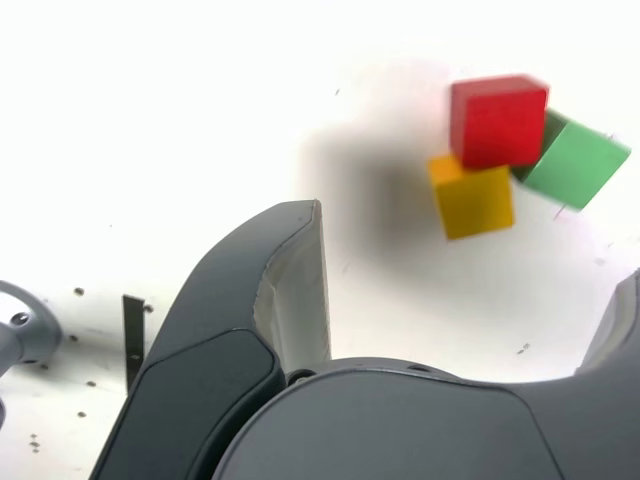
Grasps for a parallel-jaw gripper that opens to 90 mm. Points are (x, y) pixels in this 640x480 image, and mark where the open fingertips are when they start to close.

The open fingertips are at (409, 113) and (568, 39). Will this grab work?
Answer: No

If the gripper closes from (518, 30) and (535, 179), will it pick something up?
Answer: No

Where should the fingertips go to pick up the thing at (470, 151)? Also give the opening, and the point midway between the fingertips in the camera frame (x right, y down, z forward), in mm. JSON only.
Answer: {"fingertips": [[491, 66], [526, 200]], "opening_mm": 90, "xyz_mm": [118, -62, 235]}

